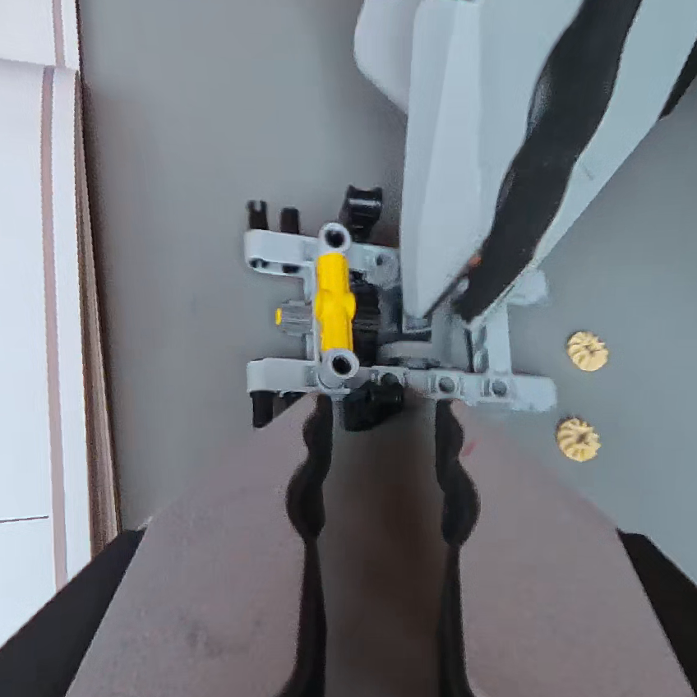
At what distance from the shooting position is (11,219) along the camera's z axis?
0.160 m

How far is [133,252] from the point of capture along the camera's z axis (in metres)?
0.179

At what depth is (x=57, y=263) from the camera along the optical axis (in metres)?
0.154

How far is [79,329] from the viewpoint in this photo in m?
0.149

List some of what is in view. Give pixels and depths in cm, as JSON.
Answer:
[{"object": "grey table", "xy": [666, 205], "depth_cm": 24.3}]

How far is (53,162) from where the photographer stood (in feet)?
0.542

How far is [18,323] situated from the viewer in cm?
15.1

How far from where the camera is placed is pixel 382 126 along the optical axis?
223 millimetres

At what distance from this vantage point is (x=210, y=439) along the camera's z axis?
0.161m
